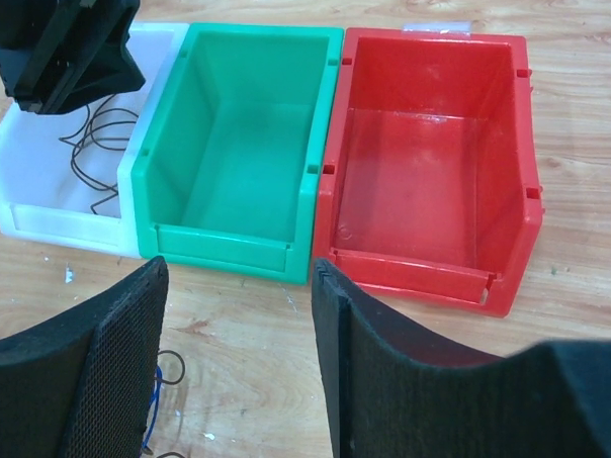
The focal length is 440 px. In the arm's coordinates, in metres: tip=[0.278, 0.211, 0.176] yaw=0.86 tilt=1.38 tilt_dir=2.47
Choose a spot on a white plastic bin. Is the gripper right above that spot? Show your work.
White plastic bin: at (61, 219)
Going straight down, the gripper lands at: (288, 360)
Error right in the picture ~ -0.160 m
Error up in the picture ~ 0.093 m
Picture right, in the arm's axes = (cos(yaw), sin(yaw)) = (cos(0.86), sin(0.86)) = (0.652, 0.758)
Picture up, in the arm's axes = (-sin(yaw), cos(yaw)) = (-0.758, 0.652)
Move = error right * picture right + error up * picture up = -0.160 * (0.652, 0.758) + 0.093 * (-0.758, 0.652) = (-0.175, -0.061) m
New position = tip + move = (0.278, 0.211) + (-0.175, -0.061) = (0.103, 0.150) m
Distance to move = sqrt((-0.175)**2 + (-0.061)**2) = 0.185 m
Lined up (within 0.02 m)? 0.185 >= 0.02, so no
